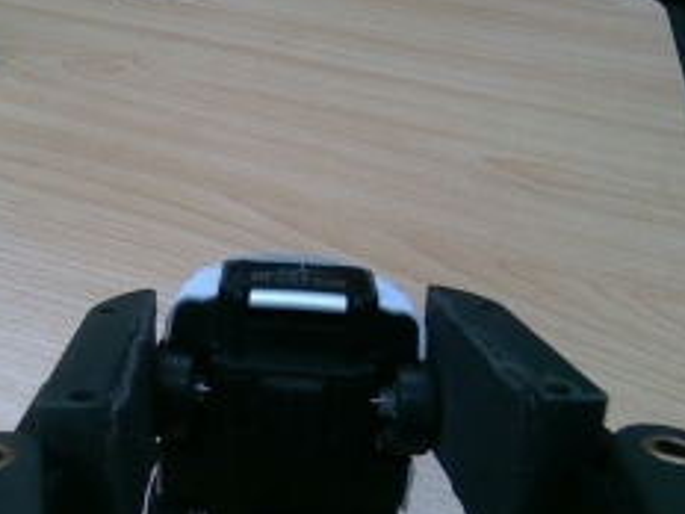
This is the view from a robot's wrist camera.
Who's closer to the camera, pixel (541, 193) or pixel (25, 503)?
pixel (25, 503)

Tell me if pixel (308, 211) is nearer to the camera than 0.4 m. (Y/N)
Y

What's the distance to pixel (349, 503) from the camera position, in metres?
0.094

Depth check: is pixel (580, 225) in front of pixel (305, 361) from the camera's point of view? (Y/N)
N

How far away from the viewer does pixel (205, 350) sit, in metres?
0.093

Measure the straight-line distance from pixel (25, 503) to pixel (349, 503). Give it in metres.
0.052

